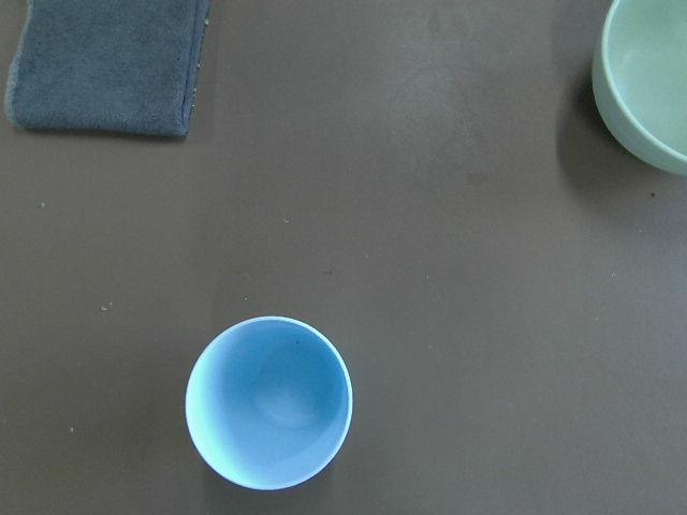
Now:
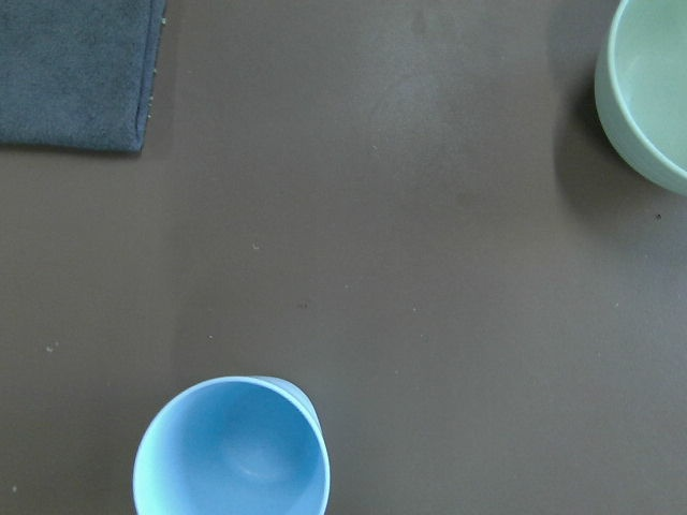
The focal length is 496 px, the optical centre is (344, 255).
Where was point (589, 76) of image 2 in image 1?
[589, 69]
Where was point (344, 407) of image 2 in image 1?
[363, 362]
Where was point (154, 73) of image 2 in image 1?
[197, 67]
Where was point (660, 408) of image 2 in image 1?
[652, 368]
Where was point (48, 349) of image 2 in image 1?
[103, 308]
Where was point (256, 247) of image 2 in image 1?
[286, 220]
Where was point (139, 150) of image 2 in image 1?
[184, 135]
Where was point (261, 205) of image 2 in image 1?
[291, 184]
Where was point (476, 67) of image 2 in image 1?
[485, 61]
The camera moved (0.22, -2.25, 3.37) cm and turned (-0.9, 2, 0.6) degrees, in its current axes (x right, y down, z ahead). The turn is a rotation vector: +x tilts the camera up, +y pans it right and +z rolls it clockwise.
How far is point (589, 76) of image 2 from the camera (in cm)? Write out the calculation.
In image 1: (589, 69)
Lens distortion: small
Without the rotation = (589, 69) rotated by (0.9, -2, -0.6) degrees = (567, 61)
Shift in x = 567 - 589 = -22 px
Pixels from centre = 567 - 344 = 223 px
Depth = (focal length × move right - pixels from centre × move ahead) / shift = (496 × 0.22 - 223 × 3.37) / (-22) = (109.12 - 751.51) / (-22) = -642.39 / (-22) = 29.2 cm
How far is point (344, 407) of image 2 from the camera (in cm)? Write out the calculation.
In image 1: (363, 362)
Lens distortion: small
Without the rotation = (363, 362) rotated by (0.9, -2, -0.6) degrees = (347, 354)
Shift in y = 354 - 407 = -53 px
Pixels from centre = 354 - 255 = 99 px
Depth = (focal length × move down - pixels from centre × move ahead) / shift = (496 × (-2.25) - 99 × 3.37) / (-53) = (-1116 - 333.63) / (-53) = -1449.63 / (-53) = 27.4 cm
